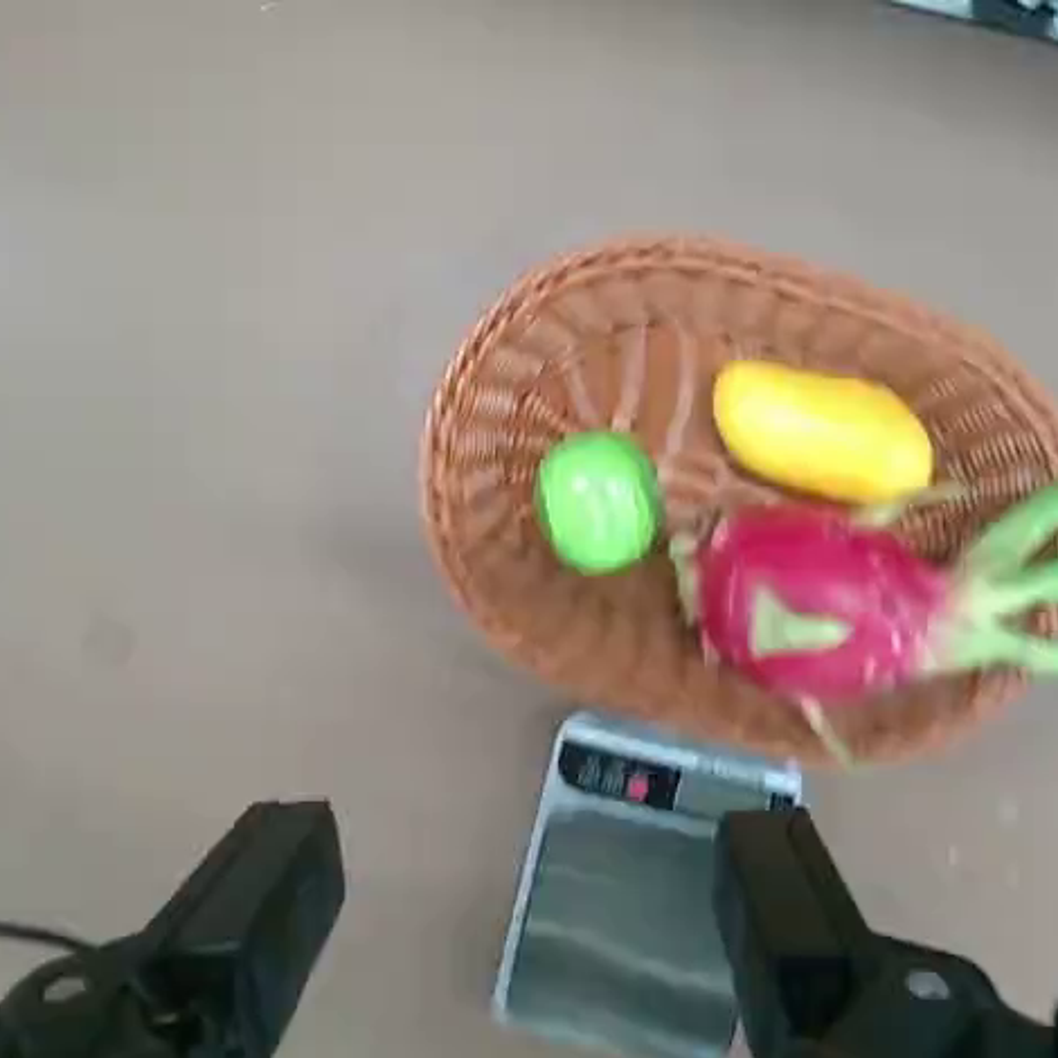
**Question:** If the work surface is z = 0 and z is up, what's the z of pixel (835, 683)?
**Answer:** 10.7cm

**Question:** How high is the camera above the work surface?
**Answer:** 50.9cm

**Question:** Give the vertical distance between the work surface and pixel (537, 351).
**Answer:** 2.9cm

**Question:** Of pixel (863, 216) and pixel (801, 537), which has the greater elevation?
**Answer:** Pixel (801, 537)

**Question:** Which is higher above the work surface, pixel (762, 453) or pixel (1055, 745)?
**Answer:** Pixel (762, 453)

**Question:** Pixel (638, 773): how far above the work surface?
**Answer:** 1.9cm

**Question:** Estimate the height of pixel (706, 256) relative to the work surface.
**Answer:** 6.9cm

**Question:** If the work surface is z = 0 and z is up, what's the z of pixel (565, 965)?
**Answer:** 2.2cm

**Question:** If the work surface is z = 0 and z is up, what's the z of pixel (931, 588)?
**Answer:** 10.3cm

